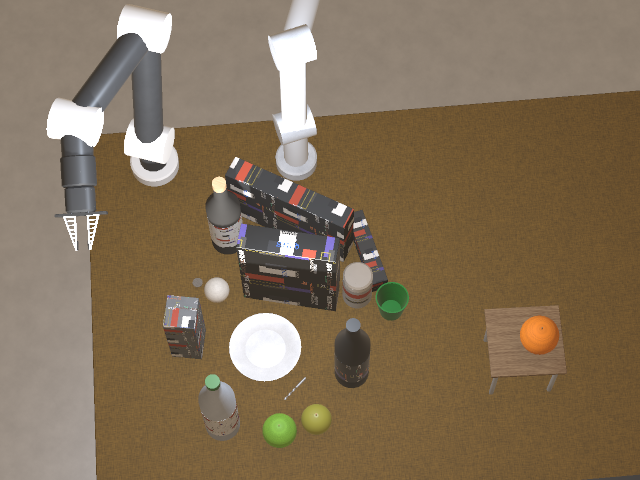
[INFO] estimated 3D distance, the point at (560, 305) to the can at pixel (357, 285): 0.5 m
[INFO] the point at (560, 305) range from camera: 3.4 m
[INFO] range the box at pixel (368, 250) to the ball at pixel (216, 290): 0.4 m
